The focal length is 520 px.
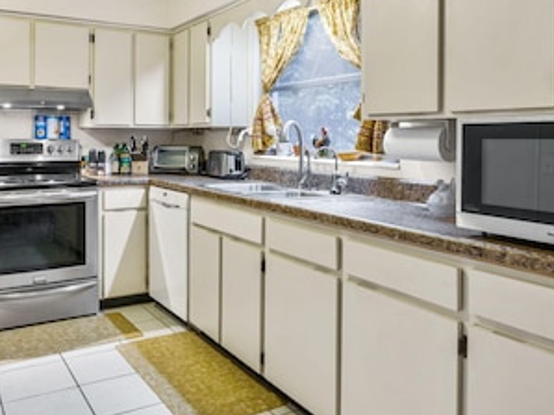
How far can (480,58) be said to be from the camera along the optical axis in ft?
6.16

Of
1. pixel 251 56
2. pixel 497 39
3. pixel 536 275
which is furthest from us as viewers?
pixel 251 56

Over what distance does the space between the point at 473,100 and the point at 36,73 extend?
3.13m

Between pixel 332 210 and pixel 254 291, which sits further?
pixel 254 291

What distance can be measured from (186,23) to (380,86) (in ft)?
7.41

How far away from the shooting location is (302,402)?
2.39m

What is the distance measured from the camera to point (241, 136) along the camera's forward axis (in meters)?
3.42

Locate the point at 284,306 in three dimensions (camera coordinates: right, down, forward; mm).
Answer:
(22, 435, 2439)

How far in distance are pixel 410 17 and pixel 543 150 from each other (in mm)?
883

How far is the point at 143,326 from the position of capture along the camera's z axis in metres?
3.47

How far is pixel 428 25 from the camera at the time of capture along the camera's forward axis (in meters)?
2.04

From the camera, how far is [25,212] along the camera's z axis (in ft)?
10.8

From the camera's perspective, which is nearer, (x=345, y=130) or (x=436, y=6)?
(x=436, y=6)

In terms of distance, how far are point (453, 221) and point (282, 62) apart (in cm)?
181

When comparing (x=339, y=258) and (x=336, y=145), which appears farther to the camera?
(x=336, y=145)

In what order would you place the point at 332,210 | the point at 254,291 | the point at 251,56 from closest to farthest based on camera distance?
the point at 332,210
the point at 254,291
the point at 251,56

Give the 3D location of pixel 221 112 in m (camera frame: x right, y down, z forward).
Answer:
(-0.42, -0.72, 3.82)

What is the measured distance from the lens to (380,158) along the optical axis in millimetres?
2792

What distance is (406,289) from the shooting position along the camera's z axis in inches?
72.2

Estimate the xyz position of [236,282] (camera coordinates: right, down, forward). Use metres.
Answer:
(-0.22, 0.38, 2.78)

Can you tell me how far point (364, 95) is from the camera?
7.88ft

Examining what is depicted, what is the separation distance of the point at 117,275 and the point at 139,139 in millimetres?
1293

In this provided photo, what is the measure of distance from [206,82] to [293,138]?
811 millimetres
